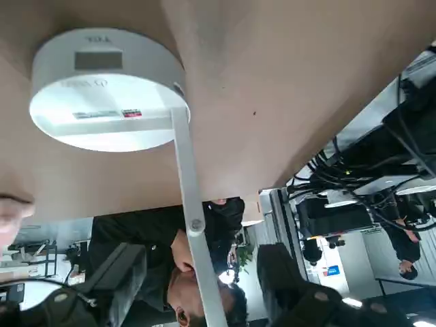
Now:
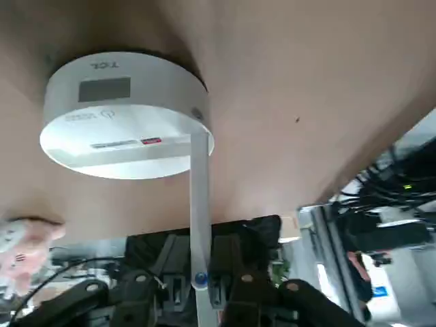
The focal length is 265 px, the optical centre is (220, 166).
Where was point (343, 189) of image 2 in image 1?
[297, 174]
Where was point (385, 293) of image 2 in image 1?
[337, 272]
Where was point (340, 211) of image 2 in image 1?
[293, 194]
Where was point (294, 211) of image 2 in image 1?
[257, 195]
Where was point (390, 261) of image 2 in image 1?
[343, 243]
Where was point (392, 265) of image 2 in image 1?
[343, 246]
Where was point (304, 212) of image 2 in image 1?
[264, 195]
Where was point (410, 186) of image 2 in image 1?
[348, 172]
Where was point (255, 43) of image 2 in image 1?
[218, 52]
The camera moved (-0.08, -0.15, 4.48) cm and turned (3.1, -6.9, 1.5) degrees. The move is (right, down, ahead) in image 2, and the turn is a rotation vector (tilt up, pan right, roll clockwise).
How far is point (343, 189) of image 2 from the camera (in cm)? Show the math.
In image 1: (297, 174)
Lens distortion: small
Corrected for the turn = (297, 174) rotated by (-3.1, 6.9, -1.5) degrees = (334, 187)
Parallax in x = 334 - 343 = -9 px, too small to triangulate
Estimated depth ≈ 52.3 cm
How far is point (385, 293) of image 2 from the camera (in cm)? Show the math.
In image 1: (337, 272)
Lens distortion: small
Corrected for the turn = (337, 272) rotated by (-3.1, 6.9, -1.5) degrees = (384, 293)
Parallax in x = 384 - 385 = -1 px, too small to triangulate
Estimated depth ≈ 559.9 cm
